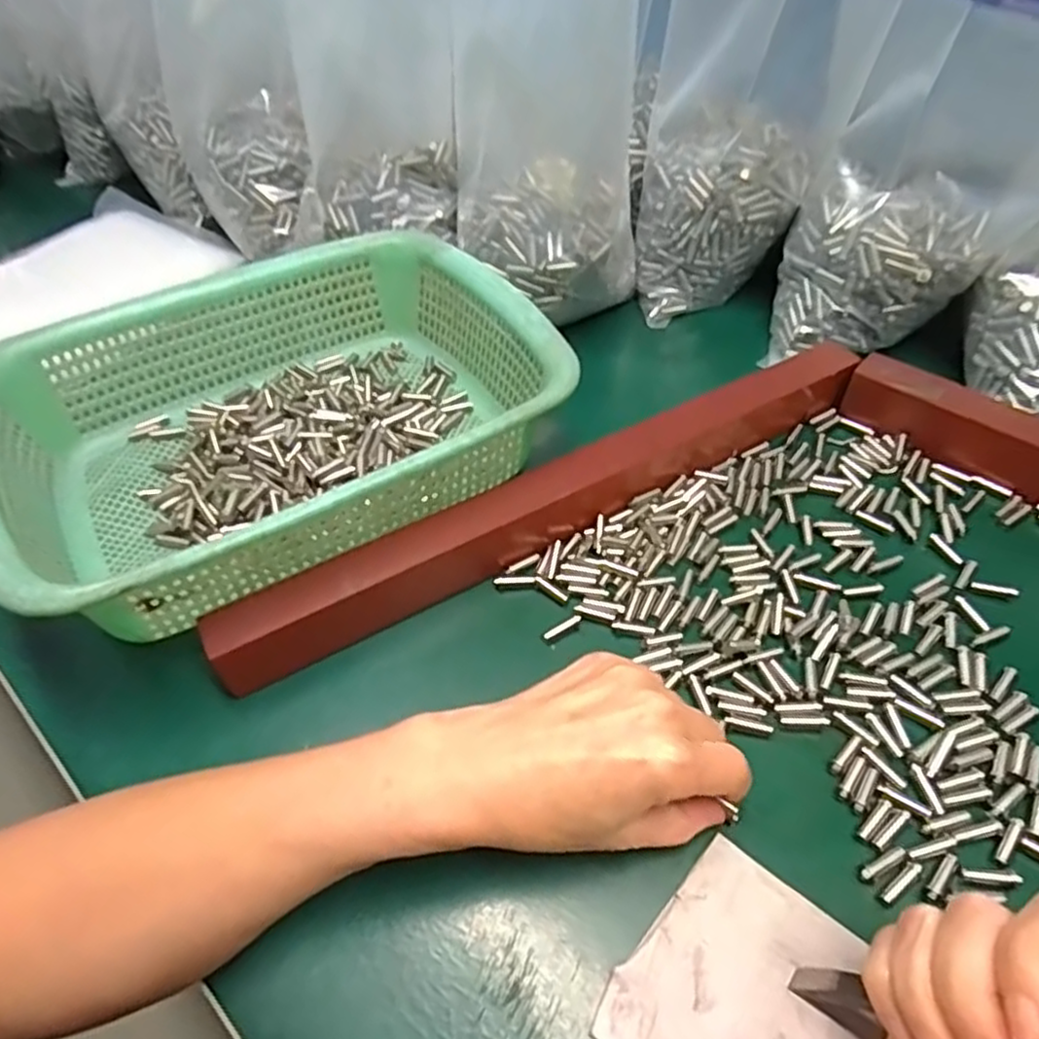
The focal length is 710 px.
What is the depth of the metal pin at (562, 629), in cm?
35.5
